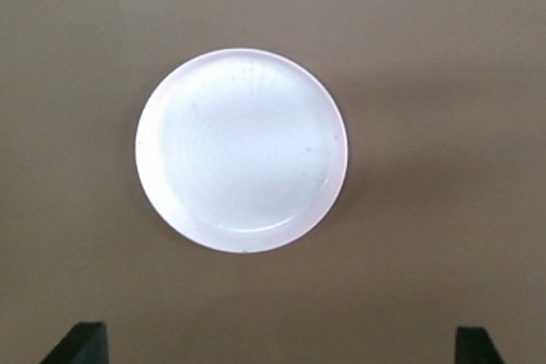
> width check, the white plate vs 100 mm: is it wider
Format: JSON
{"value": true}
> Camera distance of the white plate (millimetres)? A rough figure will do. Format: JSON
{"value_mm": 531}
